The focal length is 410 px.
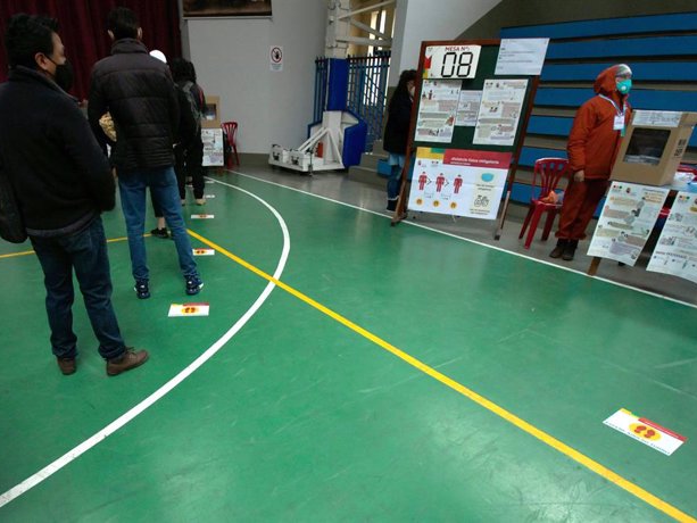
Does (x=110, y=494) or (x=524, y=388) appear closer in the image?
(x=110, y=494)

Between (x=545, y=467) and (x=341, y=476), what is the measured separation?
0.93m

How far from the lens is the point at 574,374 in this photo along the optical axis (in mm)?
2531

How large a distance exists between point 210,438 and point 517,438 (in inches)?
58.0

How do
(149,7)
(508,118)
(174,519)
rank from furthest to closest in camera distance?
(149,7) → (508,118) → (174,519)

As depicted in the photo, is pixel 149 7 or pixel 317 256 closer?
pixel 317 256

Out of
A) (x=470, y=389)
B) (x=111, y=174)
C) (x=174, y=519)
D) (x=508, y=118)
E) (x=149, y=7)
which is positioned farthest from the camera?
(x=149, y=7)

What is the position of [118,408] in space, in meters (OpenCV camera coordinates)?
(-1.14, 0.73, 2.02)

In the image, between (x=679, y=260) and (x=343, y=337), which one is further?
(x=679, y=260)

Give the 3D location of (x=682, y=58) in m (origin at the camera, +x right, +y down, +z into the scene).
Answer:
(4.54, -2.76, 5.57)

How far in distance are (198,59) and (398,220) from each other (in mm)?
6356

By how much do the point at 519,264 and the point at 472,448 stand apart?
2808mm

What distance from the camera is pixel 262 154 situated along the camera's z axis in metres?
9.47

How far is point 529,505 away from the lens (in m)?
1.68

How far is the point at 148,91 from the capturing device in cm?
252

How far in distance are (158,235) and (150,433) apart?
3.01 meters

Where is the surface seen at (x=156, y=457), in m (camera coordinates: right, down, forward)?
(-0.83, 0.85, 1.77)

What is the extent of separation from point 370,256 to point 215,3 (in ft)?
23.8

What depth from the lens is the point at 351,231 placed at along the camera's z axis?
505cm

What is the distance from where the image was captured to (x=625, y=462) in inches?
75.7

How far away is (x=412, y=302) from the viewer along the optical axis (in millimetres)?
3297

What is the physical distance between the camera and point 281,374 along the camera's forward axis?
234 centimetres

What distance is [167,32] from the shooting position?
28.5ft
